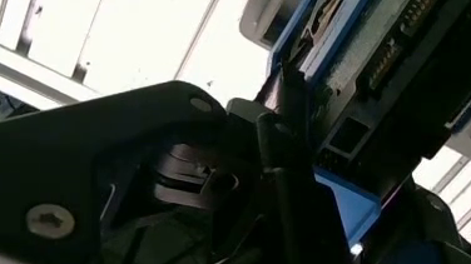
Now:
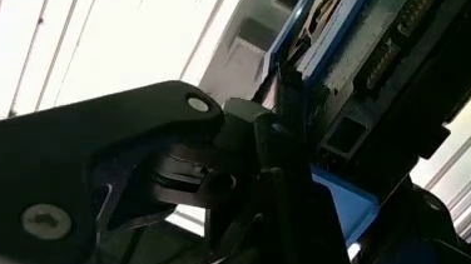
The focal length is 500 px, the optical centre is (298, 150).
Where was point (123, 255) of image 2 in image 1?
[126, 251]
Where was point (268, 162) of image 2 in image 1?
on the gripper
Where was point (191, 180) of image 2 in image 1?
on the gripper
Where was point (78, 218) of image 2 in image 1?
on the gripper
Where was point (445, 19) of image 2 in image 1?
on the gripper
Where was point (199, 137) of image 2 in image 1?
on the gripper
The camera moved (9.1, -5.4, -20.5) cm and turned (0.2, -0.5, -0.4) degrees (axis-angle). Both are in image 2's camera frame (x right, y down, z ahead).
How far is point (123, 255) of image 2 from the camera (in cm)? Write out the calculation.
In image 1: (126, 251)
Lens distortion: small
With the camera's turn undone = (126, 251) rotated by (-0.2, 0.5, 0.4) degrees = (130, 251)
Disparity in x = 130 - 123 = 7 px, too small to triangulate
Estimated depth ≈ 156.2 cm
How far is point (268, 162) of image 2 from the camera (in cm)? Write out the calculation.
In image 1: it moves with the camera, so can't triangulate
Estimated depth ≈ 10.1 cm
